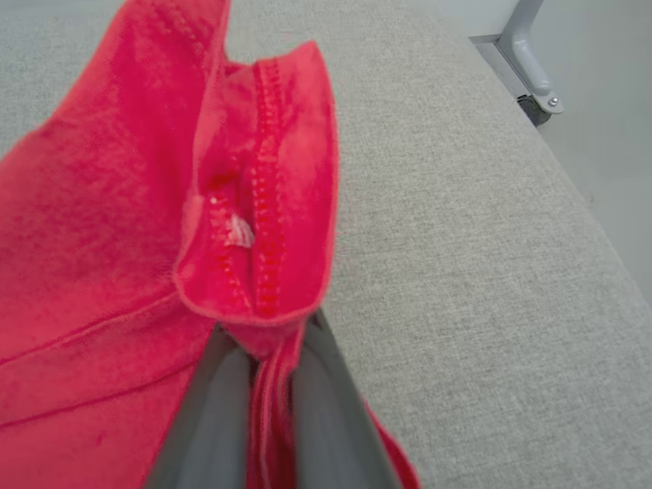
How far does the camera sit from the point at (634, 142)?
81.4 centimeters
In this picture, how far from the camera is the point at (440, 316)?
18.9 centimeters
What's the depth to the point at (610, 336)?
21.0 centimeters
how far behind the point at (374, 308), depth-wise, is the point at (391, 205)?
3.0 centimeters
